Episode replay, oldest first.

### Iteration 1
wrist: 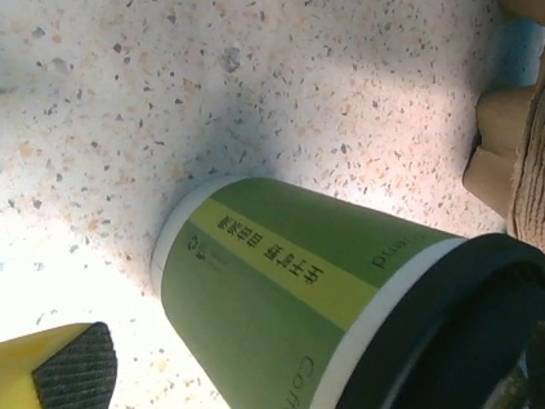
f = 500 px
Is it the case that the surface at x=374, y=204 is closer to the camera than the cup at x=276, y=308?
Nope
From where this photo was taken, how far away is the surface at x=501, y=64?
28.4 cm

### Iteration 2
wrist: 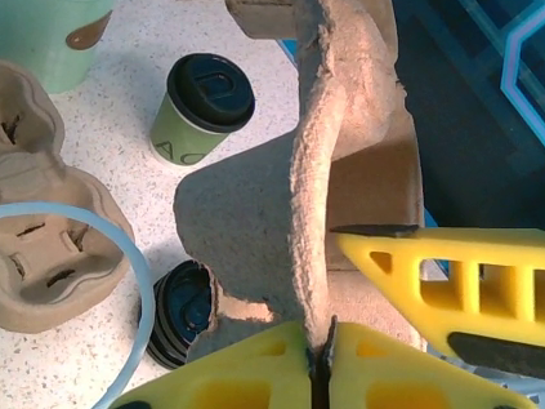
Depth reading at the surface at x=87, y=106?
54.3 cm
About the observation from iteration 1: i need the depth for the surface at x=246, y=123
18.8 cm
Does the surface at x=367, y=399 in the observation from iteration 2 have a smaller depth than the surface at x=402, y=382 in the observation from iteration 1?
Yep
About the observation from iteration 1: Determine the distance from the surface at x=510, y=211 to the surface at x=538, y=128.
4.6 cm
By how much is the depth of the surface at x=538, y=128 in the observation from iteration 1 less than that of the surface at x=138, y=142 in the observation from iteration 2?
32.2 cm
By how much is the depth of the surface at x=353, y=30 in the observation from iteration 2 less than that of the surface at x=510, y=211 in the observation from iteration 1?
15.3 cm
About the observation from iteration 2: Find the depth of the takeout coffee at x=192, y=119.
46.9 cm
